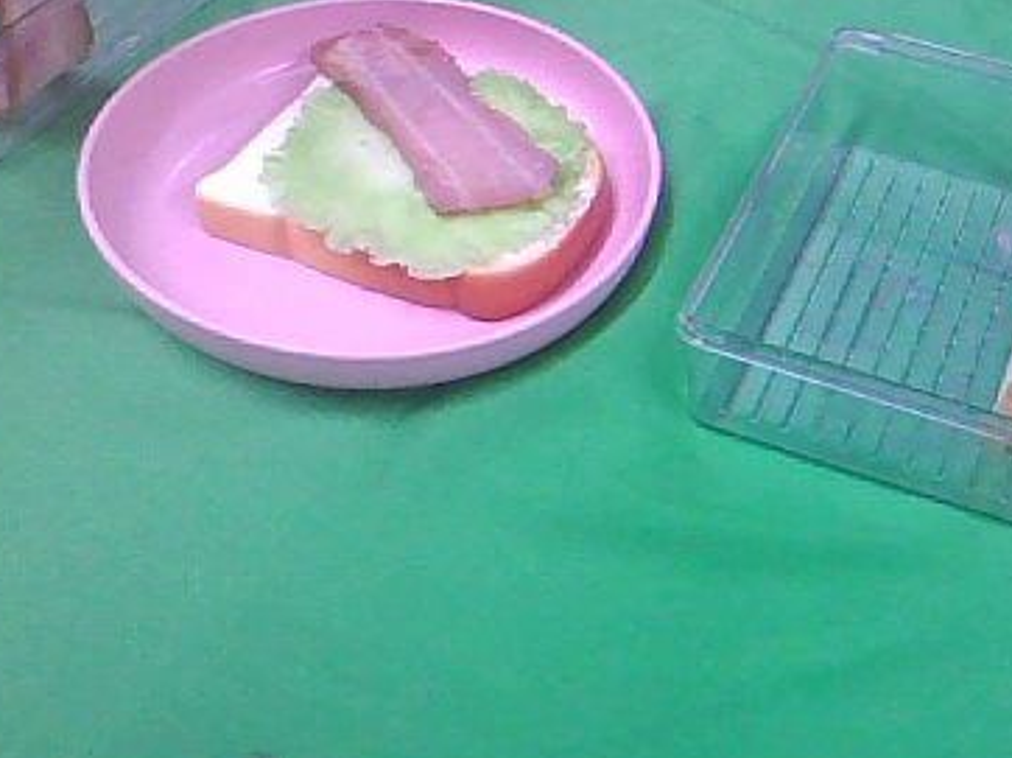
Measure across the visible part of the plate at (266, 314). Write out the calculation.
True size ≈ 20.2 cm
Edges: (79, 191), (658, 191)
Apparent size = 658 - 79 = 579 px
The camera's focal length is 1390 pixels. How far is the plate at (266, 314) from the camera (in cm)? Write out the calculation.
Depth = focal length × true size / apparent size = 1390 × 20.2 / 579 = 48.5 cm
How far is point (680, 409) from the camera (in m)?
0.475
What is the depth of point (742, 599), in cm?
42.5
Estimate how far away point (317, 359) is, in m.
0.450
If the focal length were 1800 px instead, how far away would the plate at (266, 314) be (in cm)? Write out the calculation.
Depth = focal length × true size / apparent size = 1800 × 20.2 / 579 = 62.8 cm
